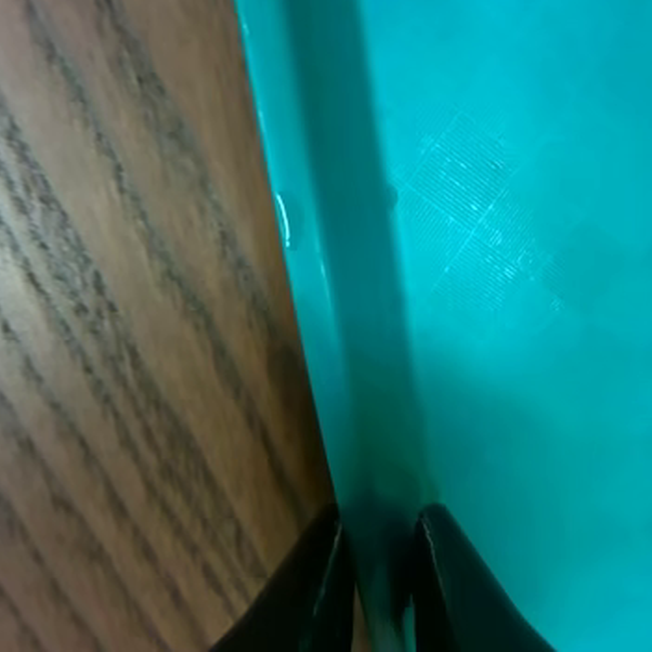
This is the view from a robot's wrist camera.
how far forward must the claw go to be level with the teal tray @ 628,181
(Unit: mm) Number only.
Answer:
19
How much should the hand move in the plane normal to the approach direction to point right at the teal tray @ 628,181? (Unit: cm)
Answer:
right 3.7, then up 5.2
